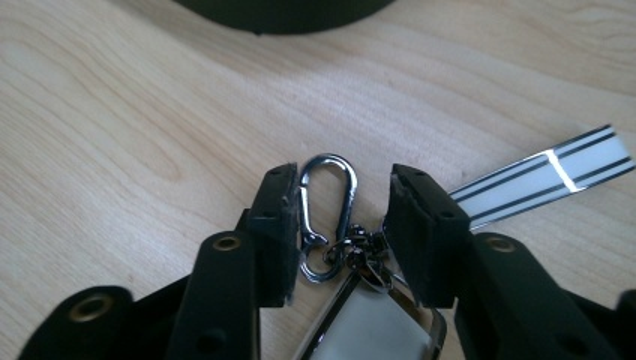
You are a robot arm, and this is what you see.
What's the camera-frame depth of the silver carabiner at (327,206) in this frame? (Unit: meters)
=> Approx. 0.122 meters.
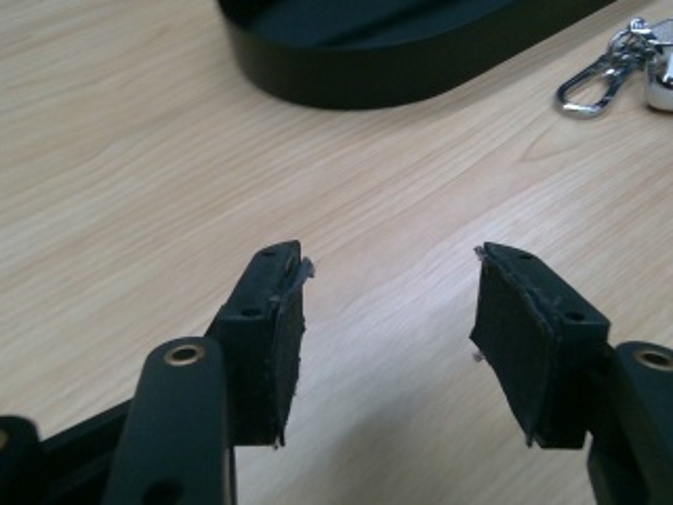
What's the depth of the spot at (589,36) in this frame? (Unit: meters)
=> Approx. 0.225 meters.
